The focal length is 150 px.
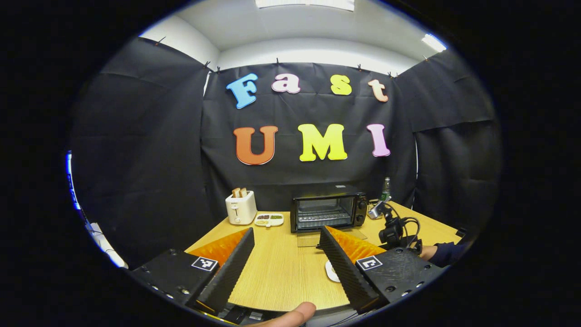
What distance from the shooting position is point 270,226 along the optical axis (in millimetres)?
619

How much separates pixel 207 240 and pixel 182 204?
1.297ft

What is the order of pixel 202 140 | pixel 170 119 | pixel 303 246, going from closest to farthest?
pixel 303 246
pixel 170 119
pixel 202 140

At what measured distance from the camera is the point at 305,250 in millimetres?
424

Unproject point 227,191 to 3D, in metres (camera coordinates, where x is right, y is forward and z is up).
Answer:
(-0.420, 0.925, -0.192)

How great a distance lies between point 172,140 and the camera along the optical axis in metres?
0.629

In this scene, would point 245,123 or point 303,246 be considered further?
point 245,123

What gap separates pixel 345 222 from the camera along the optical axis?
540mm

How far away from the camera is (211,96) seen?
0.880 m

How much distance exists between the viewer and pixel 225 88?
93.2 cm

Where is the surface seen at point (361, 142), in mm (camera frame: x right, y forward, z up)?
(523, 927, 195)

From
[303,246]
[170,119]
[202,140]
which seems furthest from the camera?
[202,140]

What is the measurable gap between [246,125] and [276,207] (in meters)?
0.671

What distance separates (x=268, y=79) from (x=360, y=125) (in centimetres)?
81.2

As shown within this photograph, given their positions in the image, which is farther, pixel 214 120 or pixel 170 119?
pixel 214 120

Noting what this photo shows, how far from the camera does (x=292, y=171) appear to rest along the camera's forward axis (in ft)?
3.053

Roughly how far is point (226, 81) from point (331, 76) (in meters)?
0.875

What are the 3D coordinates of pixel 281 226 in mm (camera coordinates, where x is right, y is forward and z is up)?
(-32, 620, -315)

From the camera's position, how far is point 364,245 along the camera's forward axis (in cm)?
9.3

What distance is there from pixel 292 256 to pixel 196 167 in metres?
0.817

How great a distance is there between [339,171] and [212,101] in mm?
1097

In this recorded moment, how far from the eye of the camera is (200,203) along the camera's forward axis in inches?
31.81

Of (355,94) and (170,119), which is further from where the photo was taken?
(355,94)
